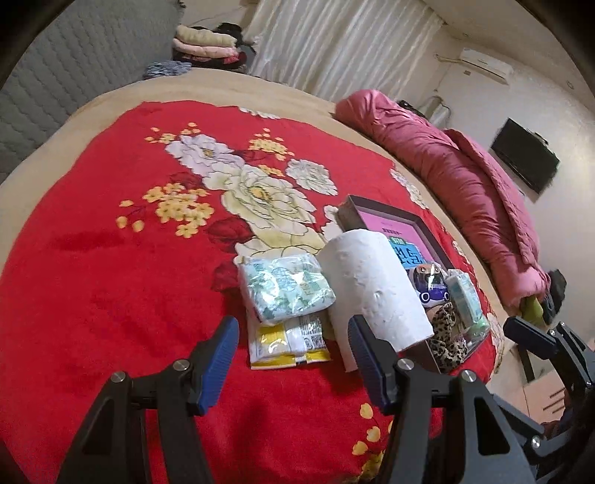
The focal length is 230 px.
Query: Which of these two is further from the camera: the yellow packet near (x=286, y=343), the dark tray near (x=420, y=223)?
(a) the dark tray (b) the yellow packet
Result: (a) the dark tray
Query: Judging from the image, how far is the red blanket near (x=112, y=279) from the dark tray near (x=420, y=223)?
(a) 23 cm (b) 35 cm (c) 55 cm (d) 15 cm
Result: (c) 55 cm
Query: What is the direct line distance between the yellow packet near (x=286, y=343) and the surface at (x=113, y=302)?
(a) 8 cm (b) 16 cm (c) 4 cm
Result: (b) 16 cm
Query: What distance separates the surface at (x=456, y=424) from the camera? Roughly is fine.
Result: 5 cm
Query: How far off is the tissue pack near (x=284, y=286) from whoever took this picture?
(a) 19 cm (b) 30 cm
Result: (a) 19 cm
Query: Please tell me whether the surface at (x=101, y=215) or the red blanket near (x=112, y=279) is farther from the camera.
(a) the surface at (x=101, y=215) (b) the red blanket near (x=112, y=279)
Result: (a) the surface at (x=101, y=215)
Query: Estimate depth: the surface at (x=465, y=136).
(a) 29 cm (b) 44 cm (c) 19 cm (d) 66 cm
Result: (d) 66 cm
